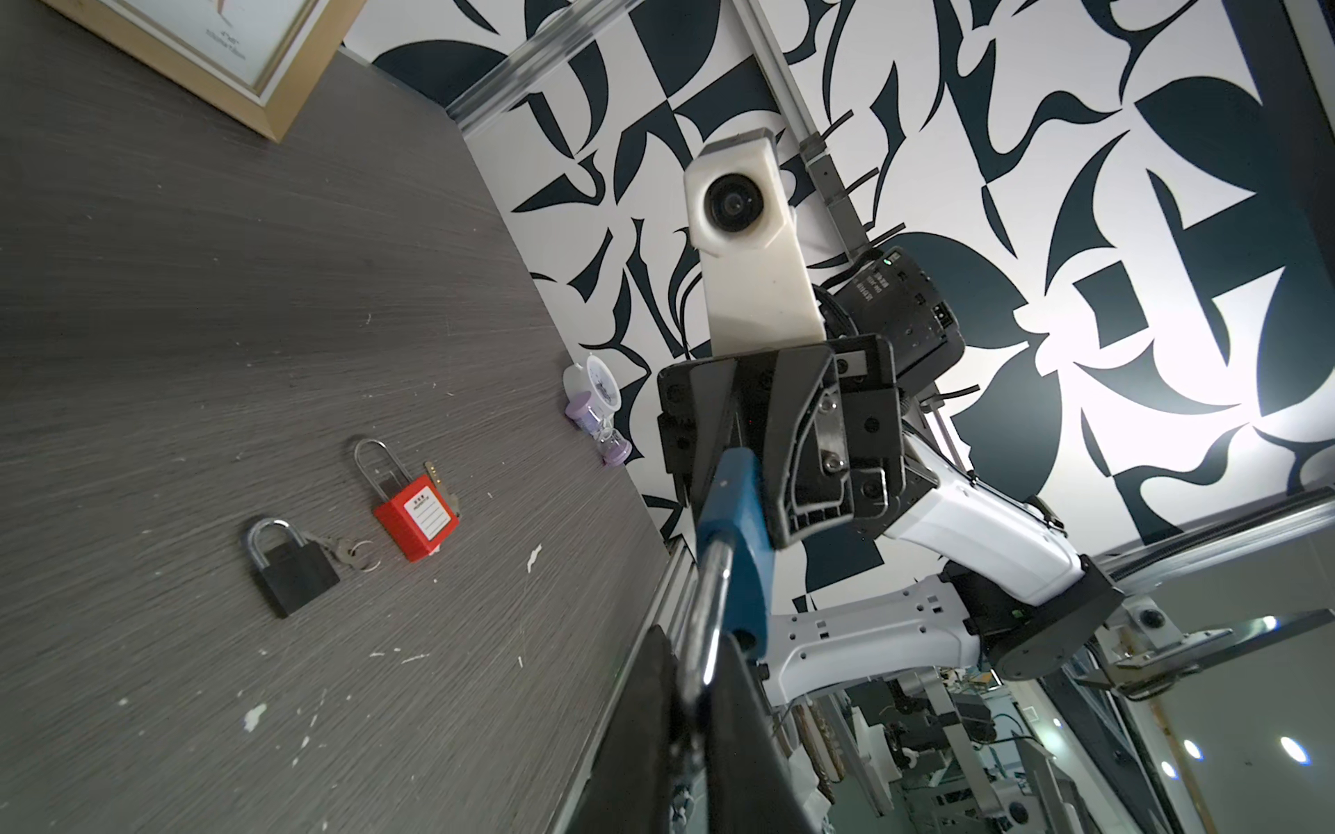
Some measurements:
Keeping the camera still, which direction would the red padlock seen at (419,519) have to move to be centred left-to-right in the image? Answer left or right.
right
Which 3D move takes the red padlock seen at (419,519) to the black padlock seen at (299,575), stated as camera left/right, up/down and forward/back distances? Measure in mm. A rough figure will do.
left: 26, down: 11 and back: 73
